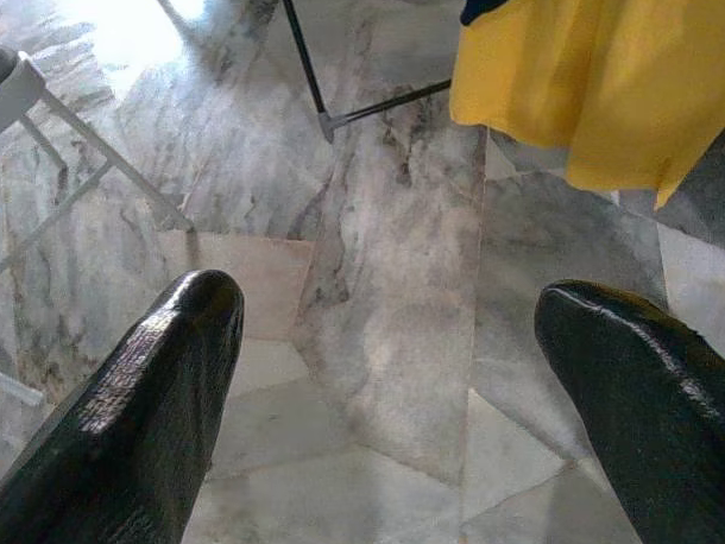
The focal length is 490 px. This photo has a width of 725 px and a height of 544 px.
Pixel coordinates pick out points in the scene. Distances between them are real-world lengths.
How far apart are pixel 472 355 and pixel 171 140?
0.828 metres

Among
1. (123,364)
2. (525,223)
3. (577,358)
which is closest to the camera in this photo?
(123,364)

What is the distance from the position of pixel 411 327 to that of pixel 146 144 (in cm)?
76.3

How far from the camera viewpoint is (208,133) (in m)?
1.102

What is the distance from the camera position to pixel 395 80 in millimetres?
1106

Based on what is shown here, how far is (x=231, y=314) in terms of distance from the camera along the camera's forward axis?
93 mm

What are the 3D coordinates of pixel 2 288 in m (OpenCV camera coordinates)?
(-0.724, 0.032, 0.965)

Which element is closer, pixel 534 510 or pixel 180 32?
pixel 534 510

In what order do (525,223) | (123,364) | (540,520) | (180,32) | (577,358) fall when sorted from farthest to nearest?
(180,32), (525,223), (540,520), (577,358), (123,364)

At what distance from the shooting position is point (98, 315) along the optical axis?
0.906 metres

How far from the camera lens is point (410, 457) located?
721mm

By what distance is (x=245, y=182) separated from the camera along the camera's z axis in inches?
40.03

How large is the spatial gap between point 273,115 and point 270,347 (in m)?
0.560

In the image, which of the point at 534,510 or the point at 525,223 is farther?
the point at 525,223

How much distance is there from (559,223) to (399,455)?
0.497 m

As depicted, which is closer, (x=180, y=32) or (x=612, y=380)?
(x=612, y=380)

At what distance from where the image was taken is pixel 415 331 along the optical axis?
2.666 ft

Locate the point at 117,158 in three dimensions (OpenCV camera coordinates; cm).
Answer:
(-43.9, -20.3, 85.4)

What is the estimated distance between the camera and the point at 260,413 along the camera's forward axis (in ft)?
2.574

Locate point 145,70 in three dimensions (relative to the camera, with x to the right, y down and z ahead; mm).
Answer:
(-567, -526, 1246)

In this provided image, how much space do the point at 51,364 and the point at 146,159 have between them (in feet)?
1.578

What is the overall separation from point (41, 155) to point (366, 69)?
31.43 inches

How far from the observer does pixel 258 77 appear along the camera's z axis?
1.172 meters
